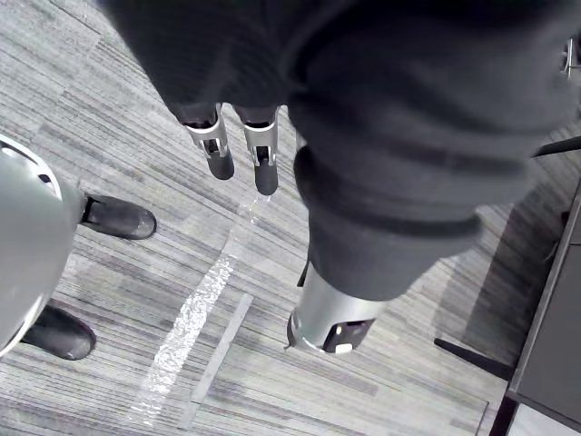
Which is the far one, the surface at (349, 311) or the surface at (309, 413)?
surface at (309, 413)
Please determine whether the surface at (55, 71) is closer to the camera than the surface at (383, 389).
Yes.
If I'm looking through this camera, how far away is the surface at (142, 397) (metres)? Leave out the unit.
0.55
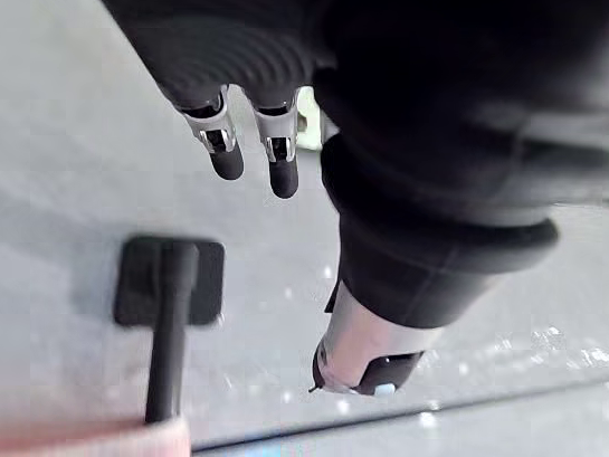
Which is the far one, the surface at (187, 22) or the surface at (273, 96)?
surface at (273, 96)
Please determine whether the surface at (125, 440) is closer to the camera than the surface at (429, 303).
No.
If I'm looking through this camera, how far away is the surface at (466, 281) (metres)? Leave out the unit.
0.06
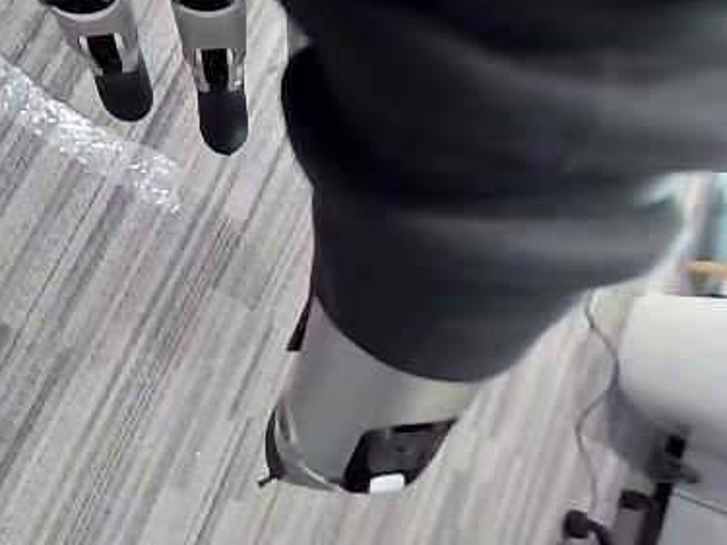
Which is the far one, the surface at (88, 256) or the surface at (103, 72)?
surface at (88, 256)
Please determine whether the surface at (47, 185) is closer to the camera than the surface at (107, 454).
Yes.
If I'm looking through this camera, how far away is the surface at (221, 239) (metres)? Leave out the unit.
0.74
